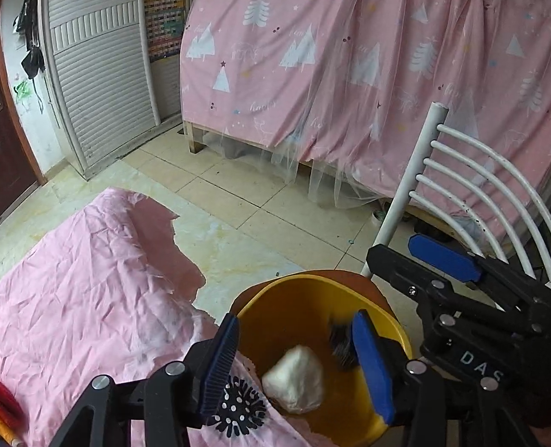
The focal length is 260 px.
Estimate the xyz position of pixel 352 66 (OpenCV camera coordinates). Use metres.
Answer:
(0.324, -0.715, 0.981)

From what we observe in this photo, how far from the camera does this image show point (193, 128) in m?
1.629

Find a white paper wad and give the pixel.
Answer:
[295, 385]

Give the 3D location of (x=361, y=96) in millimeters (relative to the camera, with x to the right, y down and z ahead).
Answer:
(370, -584, 1038)

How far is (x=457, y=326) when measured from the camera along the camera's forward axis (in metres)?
0.076

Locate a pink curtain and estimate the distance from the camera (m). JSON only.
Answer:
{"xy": [378, 71], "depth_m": 0.936}

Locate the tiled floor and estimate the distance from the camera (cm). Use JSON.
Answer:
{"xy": [250, 202], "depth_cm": 140.7}

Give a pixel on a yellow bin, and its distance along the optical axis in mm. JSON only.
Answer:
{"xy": [314, 281], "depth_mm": 344}

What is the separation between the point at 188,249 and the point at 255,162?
66.2cm

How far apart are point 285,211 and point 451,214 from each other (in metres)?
0.813

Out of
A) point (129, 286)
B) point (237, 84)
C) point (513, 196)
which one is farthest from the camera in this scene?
point (237, 84)

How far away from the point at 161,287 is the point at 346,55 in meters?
1.147

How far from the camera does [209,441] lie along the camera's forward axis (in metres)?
0.120

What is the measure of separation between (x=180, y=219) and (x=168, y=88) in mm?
1347

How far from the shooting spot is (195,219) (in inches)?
51.91

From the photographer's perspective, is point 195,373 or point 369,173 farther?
point 369,173

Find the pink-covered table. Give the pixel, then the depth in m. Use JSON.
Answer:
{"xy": [93, 304], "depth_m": 0.183}

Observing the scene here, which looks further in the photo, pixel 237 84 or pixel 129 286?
pixel 237 84

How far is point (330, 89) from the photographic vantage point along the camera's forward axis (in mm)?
1031

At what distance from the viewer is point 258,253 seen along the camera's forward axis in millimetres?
1175

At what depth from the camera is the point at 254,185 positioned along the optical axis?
1510mm

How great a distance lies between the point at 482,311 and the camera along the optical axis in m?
0.082

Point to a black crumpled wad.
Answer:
[342,343]
